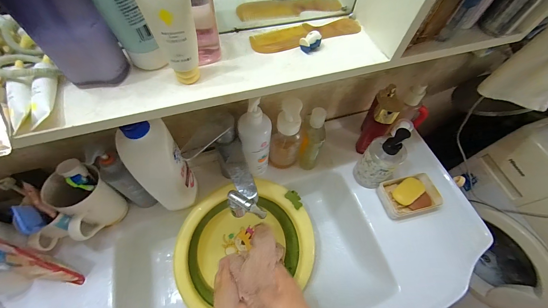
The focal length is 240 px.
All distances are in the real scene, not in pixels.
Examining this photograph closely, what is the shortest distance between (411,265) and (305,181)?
31.0 centimetres

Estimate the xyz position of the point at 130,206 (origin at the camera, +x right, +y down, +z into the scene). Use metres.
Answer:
(-0.308, 0.113, 0.506)

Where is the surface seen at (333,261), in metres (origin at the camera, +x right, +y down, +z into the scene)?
(0.144, 0.260, 0.569)

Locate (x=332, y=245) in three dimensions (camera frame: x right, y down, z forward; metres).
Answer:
(0.147, 0.232, 0.597)

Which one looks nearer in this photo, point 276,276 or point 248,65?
point 248,65

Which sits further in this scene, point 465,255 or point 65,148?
point 465,255

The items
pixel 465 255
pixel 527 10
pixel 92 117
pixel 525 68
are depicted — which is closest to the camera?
pixel 92 117

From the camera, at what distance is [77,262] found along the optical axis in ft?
1.430

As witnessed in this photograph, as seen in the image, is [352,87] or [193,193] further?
[352,87]

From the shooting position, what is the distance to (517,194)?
0.694 metres

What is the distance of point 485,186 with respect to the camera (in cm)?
76.7

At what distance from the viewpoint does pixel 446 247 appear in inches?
19.82

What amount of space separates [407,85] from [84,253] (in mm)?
756

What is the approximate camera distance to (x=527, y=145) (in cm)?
65.6

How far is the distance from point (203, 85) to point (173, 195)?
8.76 inches

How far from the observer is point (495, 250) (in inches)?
36.16

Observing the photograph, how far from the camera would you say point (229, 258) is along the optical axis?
0.468m

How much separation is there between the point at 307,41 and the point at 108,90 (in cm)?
23.6

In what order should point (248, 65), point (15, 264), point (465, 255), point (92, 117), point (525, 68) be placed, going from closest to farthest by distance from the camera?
point (92, 117), point (248, 65), point (15, 264), point (525, 68), point (465, 255)

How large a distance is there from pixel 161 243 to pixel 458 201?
720 millimetres

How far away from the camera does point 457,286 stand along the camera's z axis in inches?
18.06

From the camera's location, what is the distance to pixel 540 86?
1.373ft

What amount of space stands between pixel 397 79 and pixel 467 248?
394 mm
